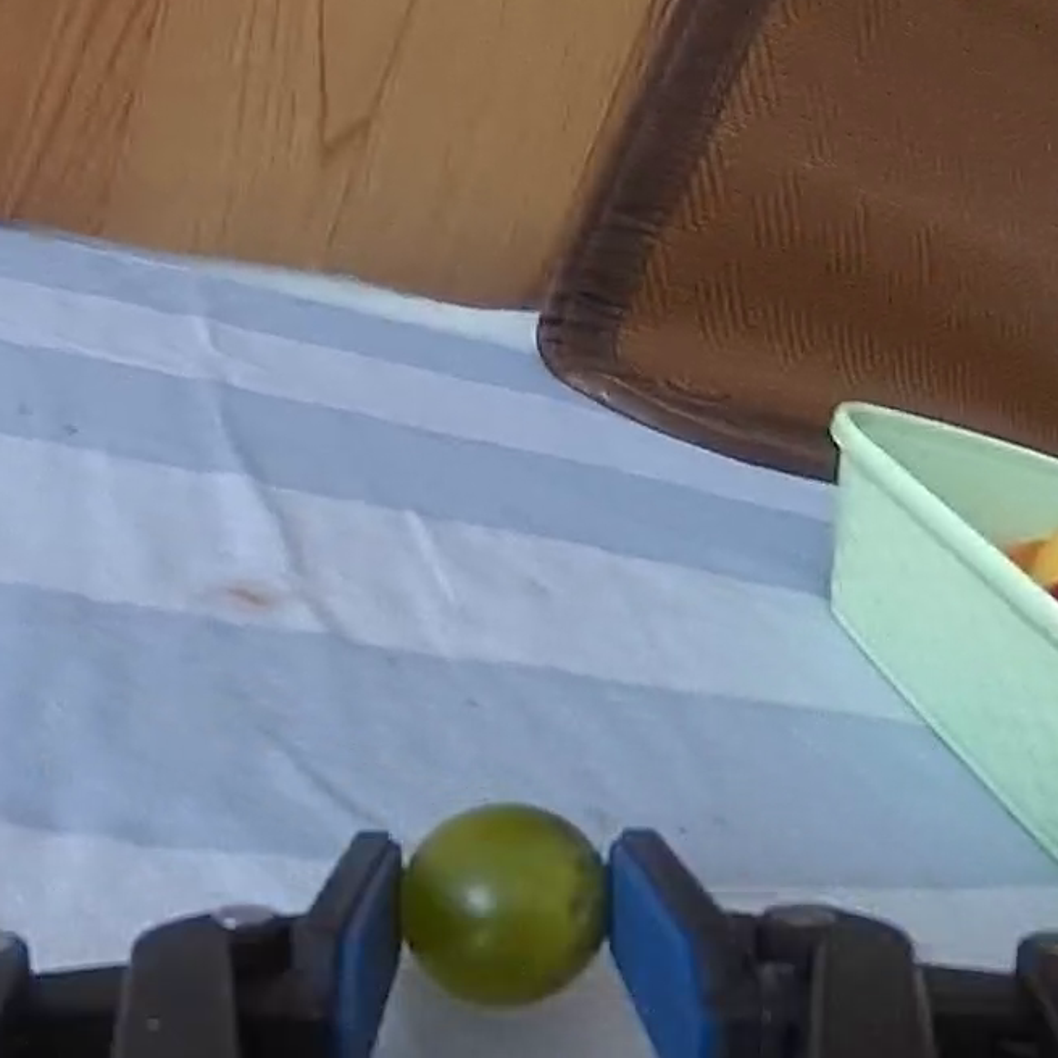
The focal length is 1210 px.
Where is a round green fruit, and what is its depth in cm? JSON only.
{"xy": [502, 908], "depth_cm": 14.4}
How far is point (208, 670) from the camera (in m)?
0.217
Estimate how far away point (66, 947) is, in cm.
15.2
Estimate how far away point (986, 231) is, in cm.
52.4
